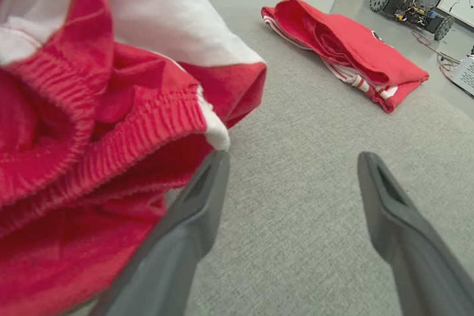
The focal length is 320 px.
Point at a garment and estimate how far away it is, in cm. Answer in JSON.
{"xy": [363, 60], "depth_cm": 34.5}
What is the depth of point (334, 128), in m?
0.27
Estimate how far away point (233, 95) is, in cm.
14.0
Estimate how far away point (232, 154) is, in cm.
20.0
